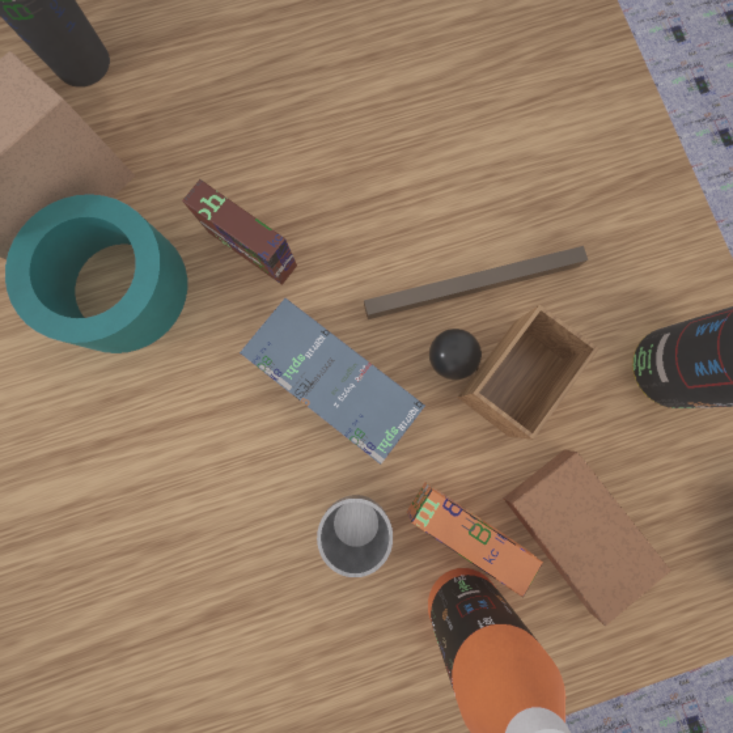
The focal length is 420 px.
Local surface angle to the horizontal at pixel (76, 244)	90 degrees
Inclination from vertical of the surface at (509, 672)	26 degrees
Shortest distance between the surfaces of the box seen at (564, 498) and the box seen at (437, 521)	10 mm
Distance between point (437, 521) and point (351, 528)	70 mm
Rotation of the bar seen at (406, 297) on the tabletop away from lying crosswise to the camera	14 degrees
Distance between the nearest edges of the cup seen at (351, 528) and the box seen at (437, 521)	14 mm
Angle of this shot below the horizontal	83 degrees
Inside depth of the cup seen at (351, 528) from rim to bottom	39 mm
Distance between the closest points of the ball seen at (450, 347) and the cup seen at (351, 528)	105 mm
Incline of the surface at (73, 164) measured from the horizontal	90 degrees
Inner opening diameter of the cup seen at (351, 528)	46 mm
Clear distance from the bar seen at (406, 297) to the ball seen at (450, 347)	28 mm
